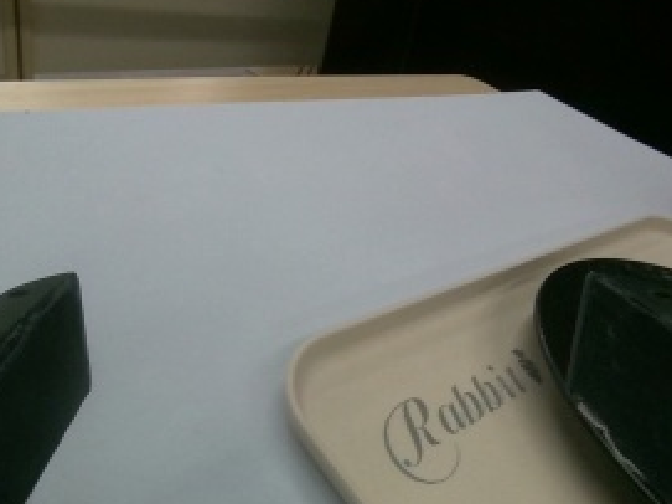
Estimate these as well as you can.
Which is nearest the camera out of the spot at pixel (x=53, y=68) and the spot at pixel (x=167, y=420)? Answer in JSON. -> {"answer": "spot at pixel (x=167, y=420)"}
Can you tell how far the spot at pixel (x=336, y=63) is from the camera? [inches] No need to be exact. Answer in JSON. -> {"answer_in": 62}
Give me the direct distance from the spot at pixel (x=216, y=276) to the spot at pixel (x=53, y=68). [inches] No need to be exact. Answer in JSON. -> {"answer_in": 55}
Q: distance between the spot at pixel (x=489, y=420) and the spot at pixel (x=167, y=420)? [inches] No need to be exact. Answer in JSON. -> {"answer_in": 5}
Would the spot at pixel (x=489, y=420) be farther from the viewpoint than the spot at pixel (x=38, y=162)? Answer in JSON. -> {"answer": false}
Work out how far the spot at pixel (x=281, y=415) is from the camera's viewpoint. [inches] No need to be exact. Answer in JSON. -> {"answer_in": 8}
